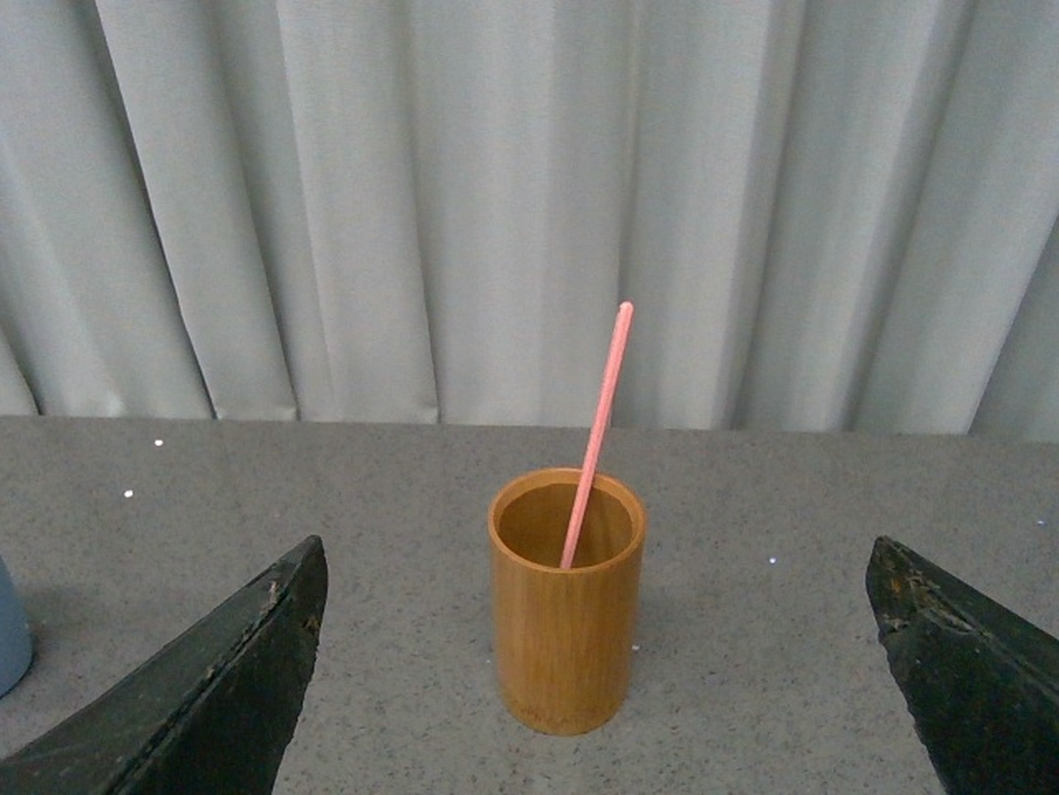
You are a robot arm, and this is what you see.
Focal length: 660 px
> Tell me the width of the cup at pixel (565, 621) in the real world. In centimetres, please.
7.4 cm
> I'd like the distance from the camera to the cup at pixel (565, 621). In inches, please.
12.8 in
